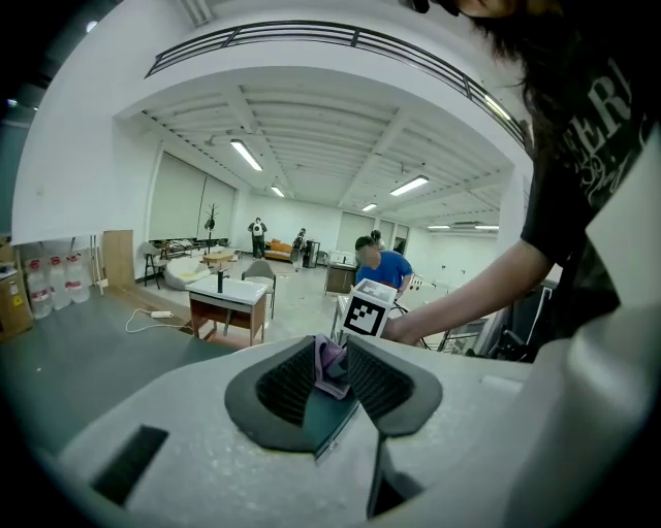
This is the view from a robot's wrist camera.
the cloth at 331,361 distance to camera: 0.26 metres.
the spot at 331,153 depth (from camera): 2.58 metres.
3D dist the cloth at 331,361 to the spot at 195,319: 1.45 metres.
camera proximity the spot at 410,133 vs the spot at 190,206: The spot at 410,133.
the spot at 438,266 to the spot at 195,319 depth separation: 3.82 metres.
nearer item, the spot at 378,191 vs the spot at 294,211: The spot at 378,191.
the spot at 438,266 to the spot at 378,191 straight line: 3.40 metres.
line length the spot at 410,133 to the spot at 331,153: 1.47 metres.
